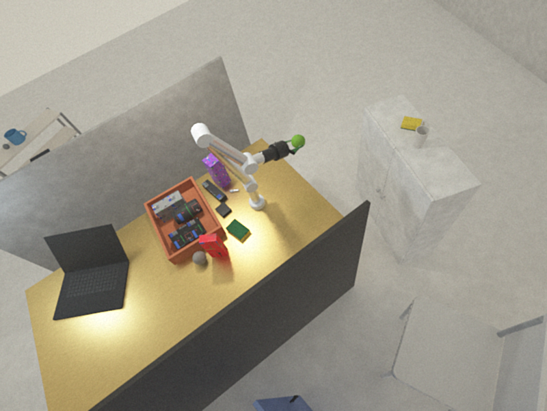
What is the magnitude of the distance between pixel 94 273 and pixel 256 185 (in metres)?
0.953

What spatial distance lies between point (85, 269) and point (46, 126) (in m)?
1.315

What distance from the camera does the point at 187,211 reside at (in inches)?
61.98

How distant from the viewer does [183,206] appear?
1.585 m

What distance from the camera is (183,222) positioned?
1.595 metres

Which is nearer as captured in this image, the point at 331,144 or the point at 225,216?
the point at 225,216

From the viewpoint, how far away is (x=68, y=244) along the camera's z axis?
4.948ft

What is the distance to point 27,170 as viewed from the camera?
145.1cm

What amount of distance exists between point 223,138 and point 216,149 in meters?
0.928

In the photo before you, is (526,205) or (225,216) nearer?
(225,216)

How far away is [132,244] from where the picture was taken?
1618 millimetres

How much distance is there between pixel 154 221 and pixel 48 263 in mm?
866

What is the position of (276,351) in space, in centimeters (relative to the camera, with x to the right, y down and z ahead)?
(2.1, 97.3, 200.5)

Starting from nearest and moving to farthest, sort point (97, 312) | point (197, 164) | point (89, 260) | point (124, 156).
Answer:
point (97, 312) < point (89, 260) < point (124, 156) < point (197, 164)

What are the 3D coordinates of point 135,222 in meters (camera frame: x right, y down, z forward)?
(-0.775, 0.094, 1.692)

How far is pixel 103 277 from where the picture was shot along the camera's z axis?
5.005 feet

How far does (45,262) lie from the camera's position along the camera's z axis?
6.081ft
